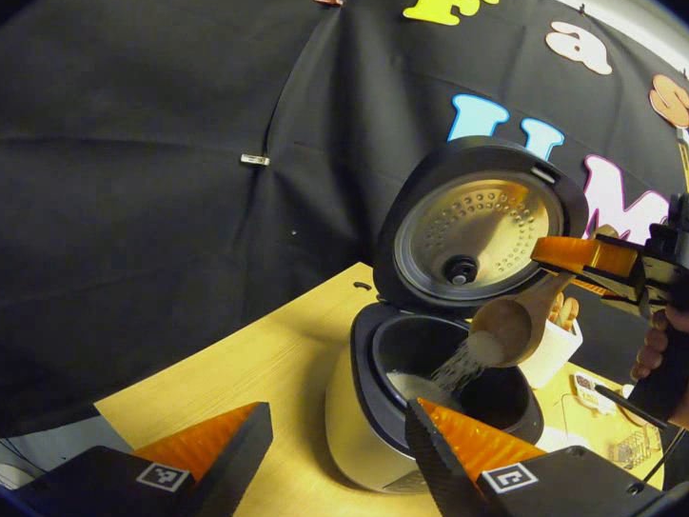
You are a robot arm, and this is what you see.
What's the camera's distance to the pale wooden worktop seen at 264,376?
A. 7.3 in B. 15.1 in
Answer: B
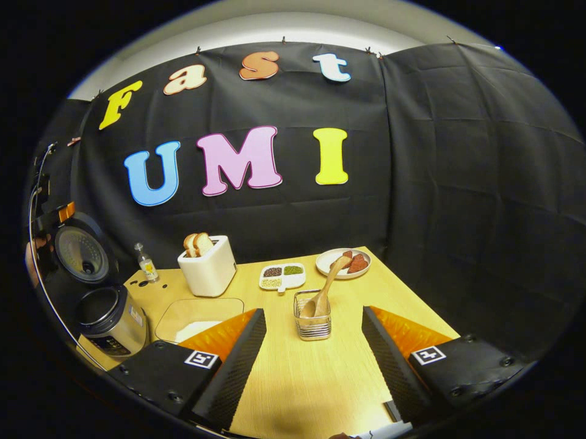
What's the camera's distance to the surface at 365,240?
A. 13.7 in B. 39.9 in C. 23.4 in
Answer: B
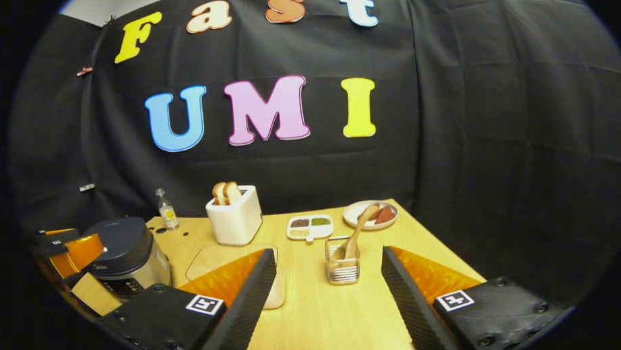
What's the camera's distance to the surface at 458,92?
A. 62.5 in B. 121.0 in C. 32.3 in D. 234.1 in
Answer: C
